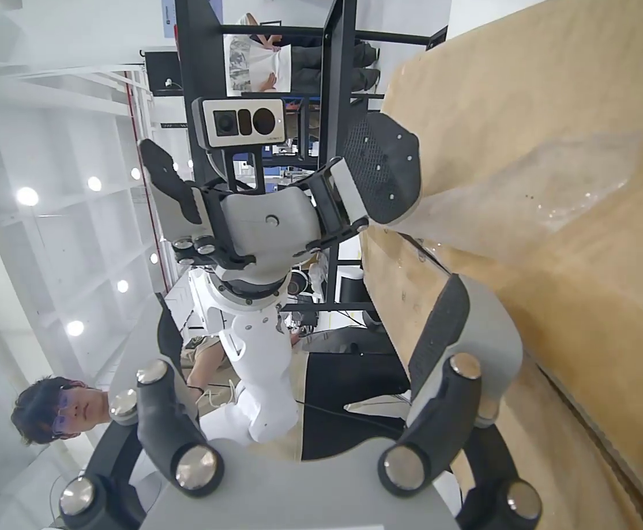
Checking: how far is the box @ x=558, y=133 from the spot at x=502, y=450? No need to be exact. Don't use digits.
Ten centimetres
Say the depth of the spot at x=13, y=126. No need to be exact. Don't use digits.
Two hundred ninety-five centimetres
How far is the spot at x=84, y=155 from the spot at x=350, y=146? No need to be exact. Don't use digits.
Five hundred forty-seven centimetres
Taking 5 centimetres as the threshold, is the box @ x=558, y=133 beyond it from the camera? Return a boolean.
True
How far is the spot at x=350, y=146 from where the picture was taken? No need to be exact. Don't use digits.
Sixteen centimetres
Compare the depth of the spot at x=492, y=321 and the spot at x=132, y=39. Which is farther?
The spot at x=132, y=39
What's the range from the camera to the spot at x=31, y=194? No need to be exact. Don't use digits.
Three hundred twenty-six centimetres
